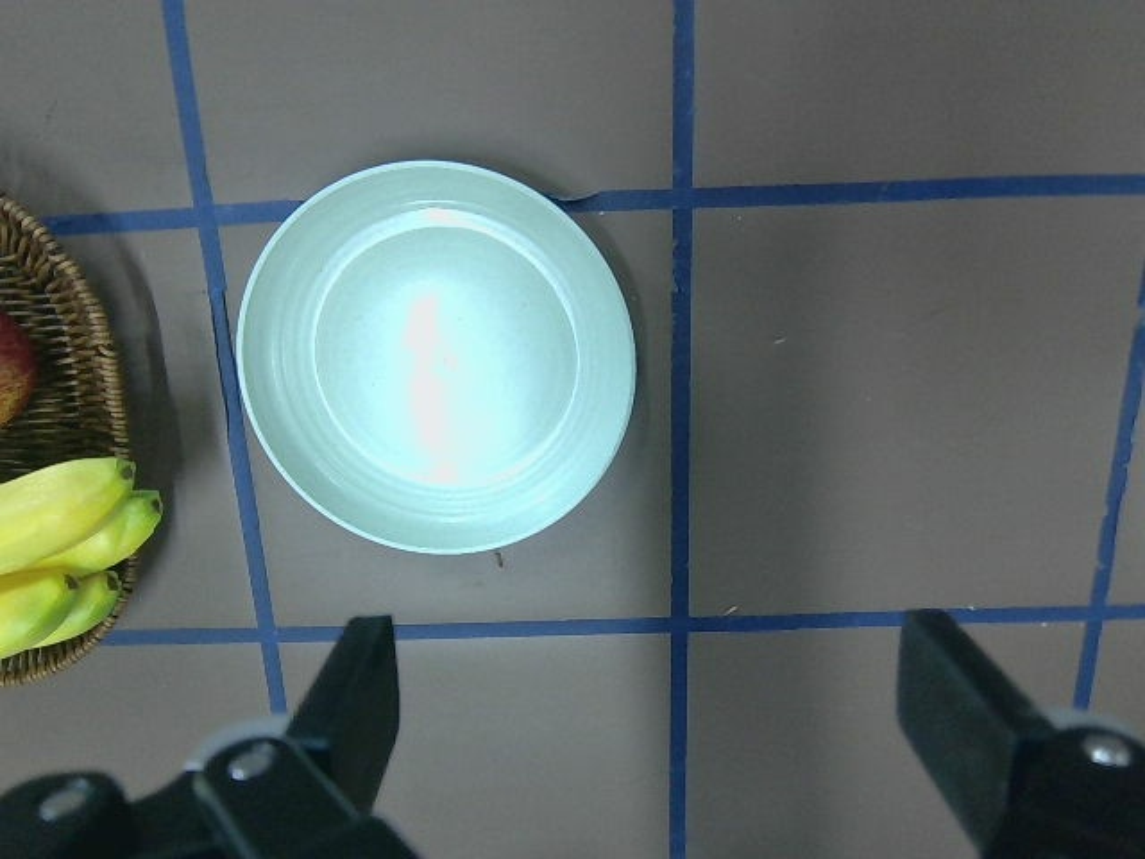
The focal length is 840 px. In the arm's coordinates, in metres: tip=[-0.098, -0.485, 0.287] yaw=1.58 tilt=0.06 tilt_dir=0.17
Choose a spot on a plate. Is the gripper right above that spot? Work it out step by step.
Plate: at (435, 348)
Going straight down, the gripper lands at: (615, 363)
Offset right in the image ≈ -0.092 m
Offset up in the image ≈ 0.007 m
Image right, in the arm's axes = (cos(yaw), sin(yaw)) = (cos(1.58), sin(1.58)) = (-0.009, 1.000)
Image up, in the arm's axes = (-sin(yaw), cos(yaw)) = (-1.000, -0.009)
Move = offset right × image right + offset up × image up = -0.092 × (-0.009, 1.000) + 0.007 × (-1.000, -0.009) = (-0.006, -0.092) m
Target = tip + move = (-0.098, -0.485) + (-0.006, -0.092) = (-0.104, -0.577) m
Length of the move = √((-0.006)² + (-0.092)²) = 0.092 m
Lined up (within 0.02 m)? 0.092 ≥ 0.02, so no
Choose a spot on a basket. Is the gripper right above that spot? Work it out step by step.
Basket: at (74, 419)
Going straight down, the gripper lands at: (615, 363)
Offset right in the image ≈ -0.283 m
Offset up in the image ≈ -0.026 m
Image right, in the arm's axes = (cos(yaw), sin(yaw)) = (cos(1.58), sin(1.58)) = (-0.009, 1.000)
Image up, in the arm's axes = (-sin(yaw), cos(yaw)) = (-1.000, -0.009)
Move = offset right × image right + offset up × image up = -0.283 × (-0.009, 1.000) + (-0.026) × (-1.000, -0.009) = (0.029, -0.283) m
Target = tip + move = (-0.098, -0.485) + (0.029, -0.283) = (-0.069, -0.768) m
Length of the move = √(0.029² + (-0.283)²) = 0.284 m
Lined up (within 0.02 m)? 0.284 ≥ 0.02, so no
